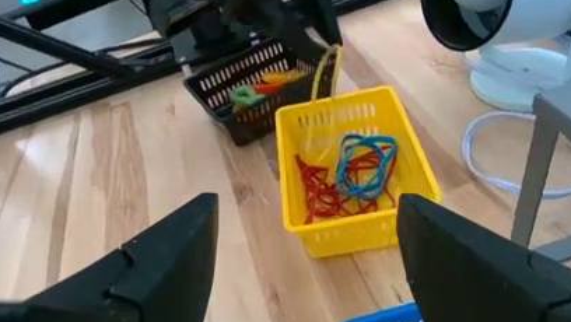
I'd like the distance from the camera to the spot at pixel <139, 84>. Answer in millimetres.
666 millimetres
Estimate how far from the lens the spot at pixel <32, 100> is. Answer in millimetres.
676 millimetres
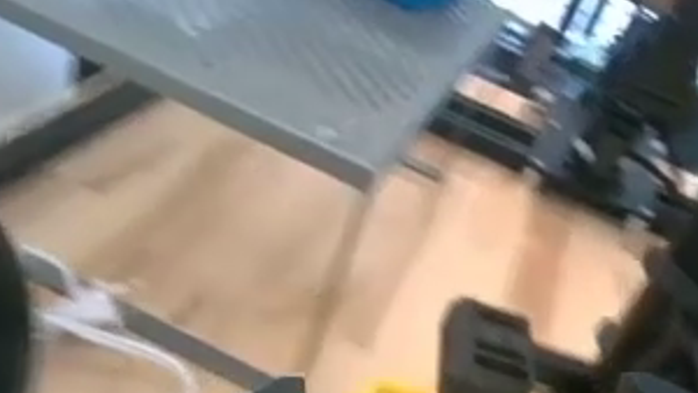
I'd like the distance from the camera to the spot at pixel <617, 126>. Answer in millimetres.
691 millimetres
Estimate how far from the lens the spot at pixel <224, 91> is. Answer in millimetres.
346 millimetres
